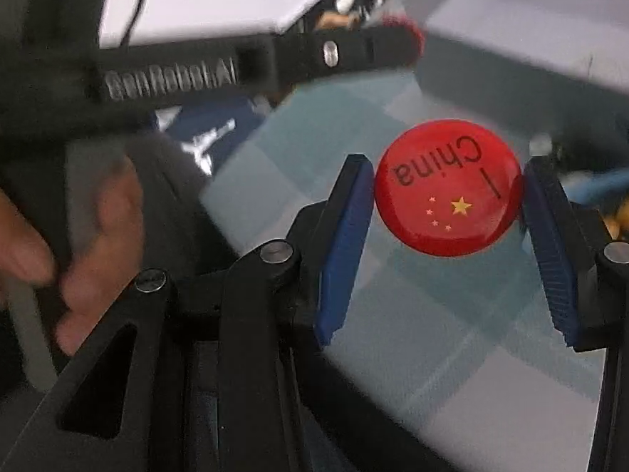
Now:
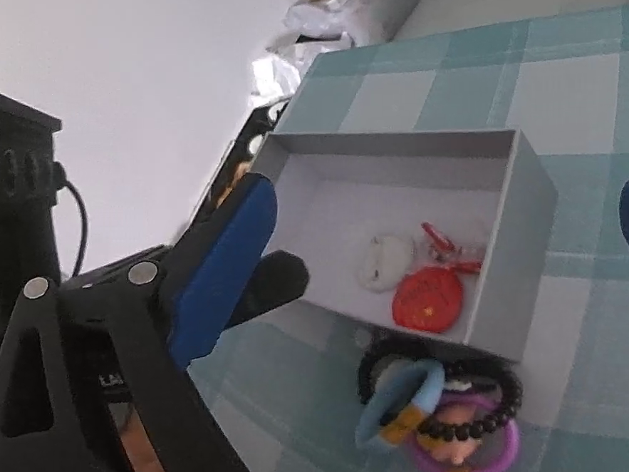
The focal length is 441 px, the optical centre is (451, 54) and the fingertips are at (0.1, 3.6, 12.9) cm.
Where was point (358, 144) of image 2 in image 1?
out of view
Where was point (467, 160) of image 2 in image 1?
out of view
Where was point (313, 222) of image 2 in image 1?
[489, 35]
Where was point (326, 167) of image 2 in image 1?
out of view
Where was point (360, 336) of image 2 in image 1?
[539, 147]
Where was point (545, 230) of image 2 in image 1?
out of view
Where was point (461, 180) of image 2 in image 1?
out of view
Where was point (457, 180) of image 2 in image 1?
out of view
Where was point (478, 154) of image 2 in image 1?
out of view
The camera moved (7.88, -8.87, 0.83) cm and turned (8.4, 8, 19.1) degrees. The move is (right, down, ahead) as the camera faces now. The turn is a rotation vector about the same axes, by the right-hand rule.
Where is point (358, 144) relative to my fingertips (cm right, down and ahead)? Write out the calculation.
In image 1: out of view, so can't triangulate
Estimated depth ≈ 24.6 cm
Right of the camera ≈ -5.3 cm
Down from the camera ≈ 5.2 cm
From the fingertips = (right, down, depth) - fingertips = (-5.3, 5.2, 24.6) - (0.1, 3.6, 12.9) = (-5.4, 1.6, 11.7) cm
Between the fingers? no
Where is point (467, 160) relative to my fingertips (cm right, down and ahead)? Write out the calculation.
In image 1: out of view, so can't triangulate
Estimated depth ≈ 22.2 cm
Right of the camera = (x - centre x) × depth / focal length = (467 - 451) × 22.2 / 441 = 0.8 cm
Down from the camera = (y - centre y) × depth / focal length = (160 - 54) × 22.2 / 441 = 5.3 cm
From the fingertips = (right, down, depth) - fingertips = (0.8, 5.3, 22.2) - (0.1, 3.6, 12.9) = (0.7, 1.7, 9.3) cm
Between the fingers? no
